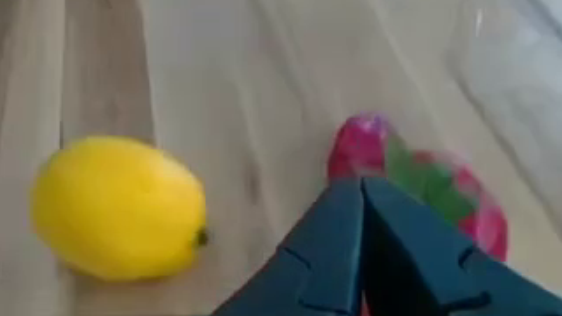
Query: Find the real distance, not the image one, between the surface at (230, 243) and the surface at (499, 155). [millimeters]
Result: 133mm.
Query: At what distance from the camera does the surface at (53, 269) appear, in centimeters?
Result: 23.8cm.
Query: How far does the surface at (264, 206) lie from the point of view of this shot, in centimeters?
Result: 25.3cm.
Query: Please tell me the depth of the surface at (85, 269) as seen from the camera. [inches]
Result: 8.6in.
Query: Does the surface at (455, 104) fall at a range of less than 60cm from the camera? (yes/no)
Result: Yes.
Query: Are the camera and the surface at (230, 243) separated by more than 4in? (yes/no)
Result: Yes.
